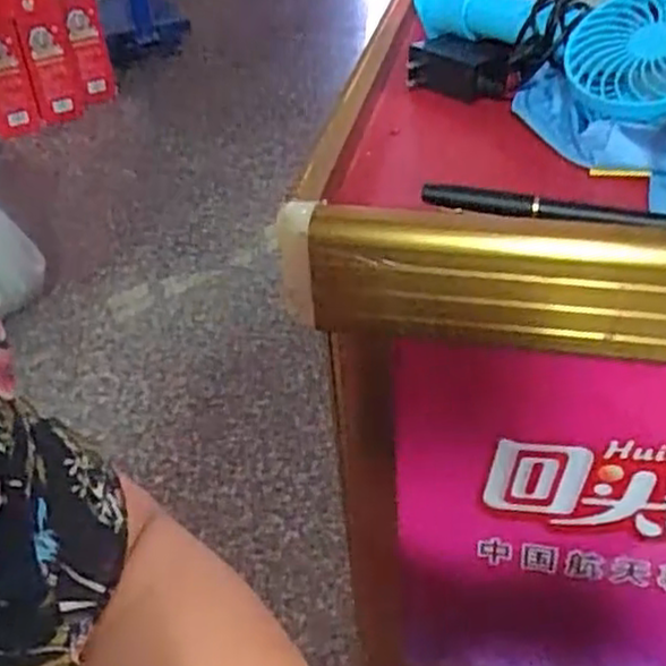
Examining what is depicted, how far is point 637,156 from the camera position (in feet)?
1.473

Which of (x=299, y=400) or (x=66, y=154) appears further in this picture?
(x=66, y=154)

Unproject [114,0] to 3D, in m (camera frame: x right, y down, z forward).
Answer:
(-0.598, -0.912, 2.251)

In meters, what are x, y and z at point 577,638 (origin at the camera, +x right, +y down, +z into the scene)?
(0.171, 0.213, 0.601)

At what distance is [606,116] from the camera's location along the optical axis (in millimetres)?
453

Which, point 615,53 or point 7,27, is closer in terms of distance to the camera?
point 615,53

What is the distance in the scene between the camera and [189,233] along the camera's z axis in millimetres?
1541

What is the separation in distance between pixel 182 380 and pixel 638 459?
0.918m

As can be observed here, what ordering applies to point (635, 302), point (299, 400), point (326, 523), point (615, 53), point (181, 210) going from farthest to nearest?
1. point (181, 210)
2. point (299, 400)
3. point (326, 523)
4. point (615, 53)
5. point (635, 302)

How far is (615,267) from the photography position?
1.229 feet

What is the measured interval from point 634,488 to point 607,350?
0.121 m

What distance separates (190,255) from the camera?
5.060 feet

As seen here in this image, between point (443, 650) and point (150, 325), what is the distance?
0.885 meters

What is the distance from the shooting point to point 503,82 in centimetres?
51.5

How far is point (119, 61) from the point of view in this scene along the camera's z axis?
2.227m

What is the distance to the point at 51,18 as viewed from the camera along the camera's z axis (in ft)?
5.732

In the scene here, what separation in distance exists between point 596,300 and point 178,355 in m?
1.018

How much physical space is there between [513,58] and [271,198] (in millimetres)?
1144

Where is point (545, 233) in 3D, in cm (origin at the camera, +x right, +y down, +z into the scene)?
(9.9, -4.6, 38.4)

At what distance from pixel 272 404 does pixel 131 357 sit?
0.842 ft

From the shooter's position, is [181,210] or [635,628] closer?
[635,628]

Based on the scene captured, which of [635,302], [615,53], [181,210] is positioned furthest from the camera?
[181,210]

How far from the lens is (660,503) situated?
1.603 ft
